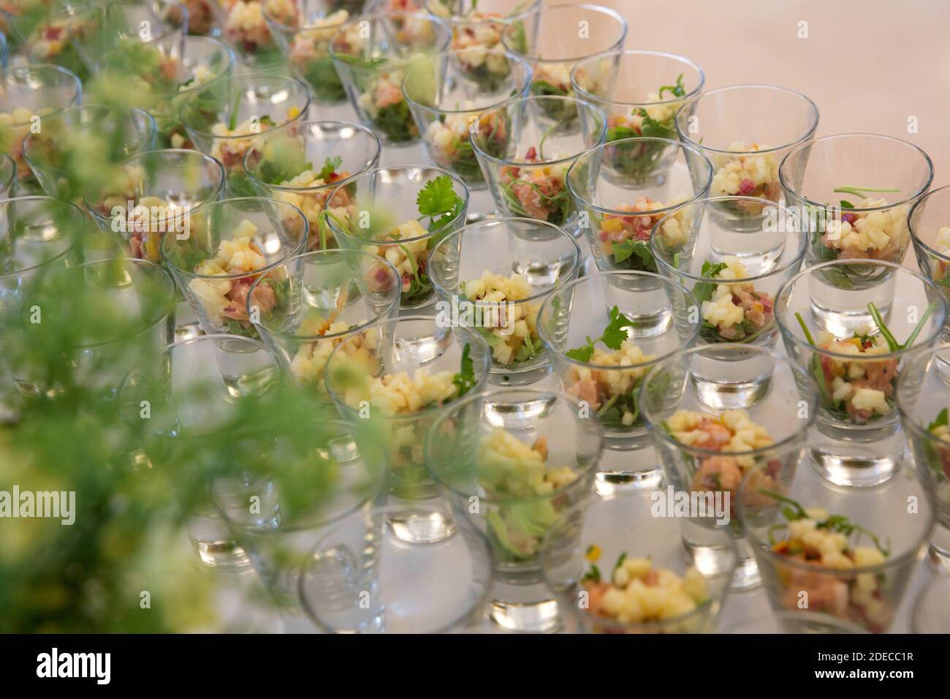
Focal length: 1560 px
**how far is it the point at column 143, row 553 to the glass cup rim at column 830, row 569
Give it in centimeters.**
About 20.4 cm.

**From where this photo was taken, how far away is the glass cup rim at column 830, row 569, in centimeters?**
I'd estimate 46.9 cm.

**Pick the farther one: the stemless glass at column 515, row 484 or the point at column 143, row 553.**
That's the stemless glass at column 515, row 484.

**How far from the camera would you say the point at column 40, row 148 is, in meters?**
Maybe 0.739 m.

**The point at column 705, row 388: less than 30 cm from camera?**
Nope.

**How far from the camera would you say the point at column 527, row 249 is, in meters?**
Approximately 0.667 m.

